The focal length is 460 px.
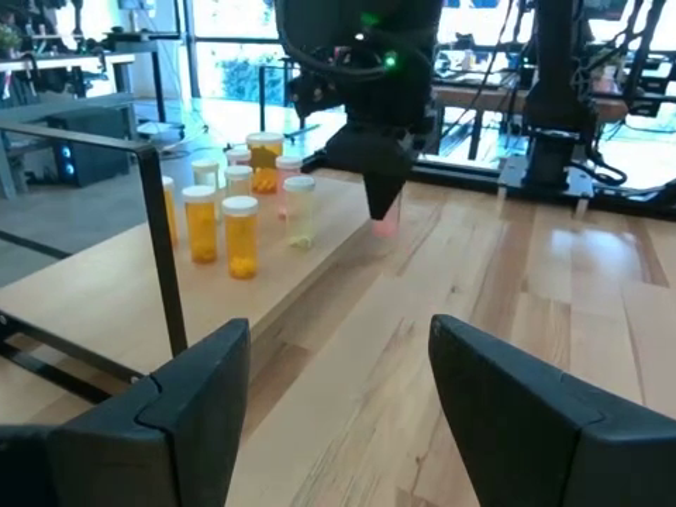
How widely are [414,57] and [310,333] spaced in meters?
0.223

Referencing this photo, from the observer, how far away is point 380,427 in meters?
0.292

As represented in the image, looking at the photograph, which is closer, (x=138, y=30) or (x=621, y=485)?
(x=621, y=485)

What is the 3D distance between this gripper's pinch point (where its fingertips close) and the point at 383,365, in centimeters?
24.7

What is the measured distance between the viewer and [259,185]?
54.2cm

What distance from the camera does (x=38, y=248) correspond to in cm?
217.2

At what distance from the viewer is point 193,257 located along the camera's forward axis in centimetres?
38.2

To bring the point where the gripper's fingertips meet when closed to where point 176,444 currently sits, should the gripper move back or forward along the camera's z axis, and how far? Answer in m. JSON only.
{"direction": "back", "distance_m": 0.051}

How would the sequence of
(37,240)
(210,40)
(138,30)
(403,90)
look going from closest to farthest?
(403,90), (37,240), (138,30), (210,40)

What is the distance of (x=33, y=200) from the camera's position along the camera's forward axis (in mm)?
2940

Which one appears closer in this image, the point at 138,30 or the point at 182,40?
the point at 138,30

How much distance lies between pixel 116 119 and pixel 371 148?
360.7cm

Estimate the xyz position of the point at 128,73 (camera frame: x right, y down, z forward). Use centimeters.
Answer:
(-163.9, -140.6, 343.1)

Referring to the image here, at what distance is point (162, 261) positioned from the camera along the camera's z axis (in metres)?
0.206

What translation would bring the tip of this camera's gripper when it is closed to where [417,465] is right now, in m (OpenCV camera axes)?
(0.045, 0.103, 0.157)

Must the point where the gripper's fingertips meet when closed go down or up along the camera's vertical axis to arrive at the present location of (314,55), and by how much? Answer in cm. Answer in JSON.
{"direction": "up", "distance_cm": 15.1}

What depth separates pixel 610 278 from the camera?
19.29 inches

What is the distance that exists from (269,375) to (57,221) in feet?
9.404

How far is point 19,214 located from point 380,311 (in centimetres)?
309.8

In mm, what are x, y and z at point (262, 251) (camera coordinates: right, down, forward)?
(-69, -2, 407)

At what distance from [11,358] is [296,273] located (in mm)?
227

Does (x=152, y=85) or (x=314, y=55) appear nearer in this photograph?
(x=314, y=55)

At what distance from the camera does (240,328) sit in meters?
0.095

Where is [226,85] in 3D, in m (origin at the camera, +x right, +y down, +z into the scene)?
(-1.000, -1.494, 3.984)

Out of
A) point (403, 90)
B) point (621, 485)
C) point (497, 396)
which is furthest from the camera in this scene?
point (403, 90)

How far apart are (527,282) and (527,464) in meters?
0.435

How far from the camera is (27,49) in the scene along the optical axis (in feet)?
9.890
